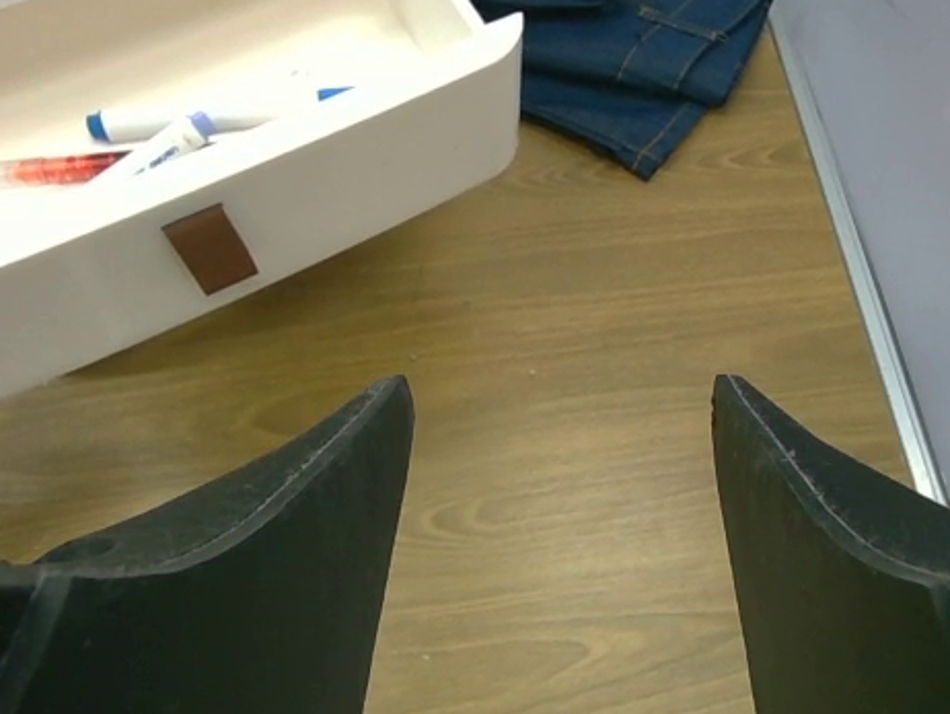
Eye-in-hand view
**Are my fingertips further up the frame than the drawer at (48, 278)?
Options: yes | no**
no

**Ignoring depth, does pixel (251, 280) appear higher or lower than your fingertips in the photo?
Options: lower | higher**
higher

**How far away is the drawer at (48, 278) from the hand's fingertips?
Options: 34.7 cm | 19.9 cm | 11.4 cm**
19.9 cm

